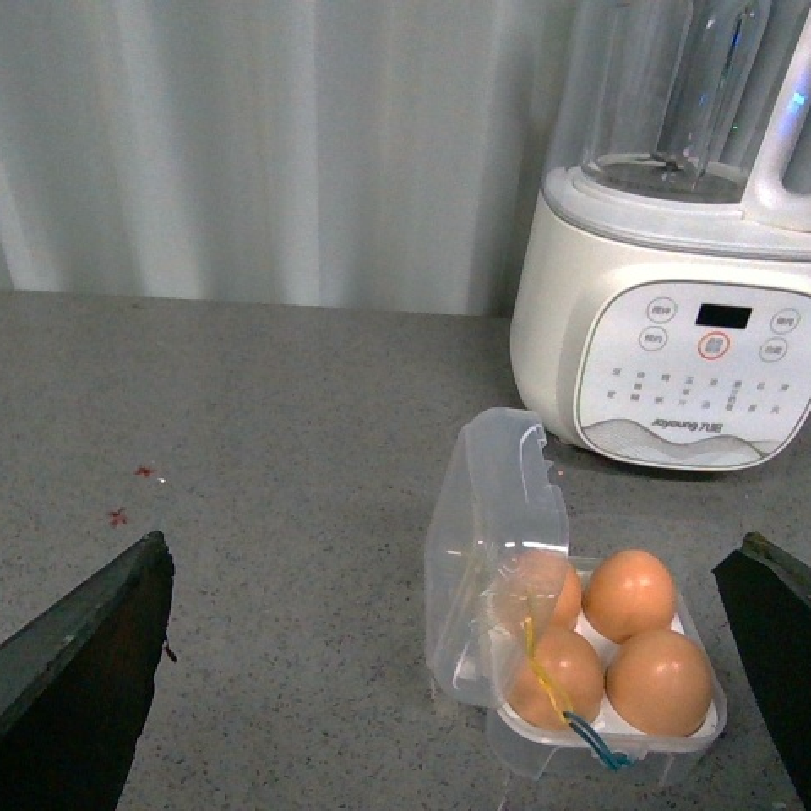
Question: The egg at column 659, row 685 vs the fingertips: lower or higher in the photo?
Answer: Lower

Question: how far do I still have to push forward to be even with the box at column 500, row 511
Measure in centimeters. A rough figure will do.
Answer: Roughly 11 cm

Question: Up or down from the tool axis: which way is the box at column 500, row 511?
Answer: Down

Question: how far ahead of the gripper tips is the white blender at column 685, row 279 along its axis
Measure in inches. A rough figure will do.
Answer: Roughly 12 in

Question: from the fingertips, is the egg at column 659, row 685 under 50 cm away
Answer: Yep

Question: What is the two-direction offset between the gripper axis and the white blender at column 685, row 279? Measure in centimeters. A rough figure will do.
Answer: Right 17 cm, down 6 cm

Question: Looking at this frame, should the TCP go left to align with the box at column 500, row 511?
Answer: Nope

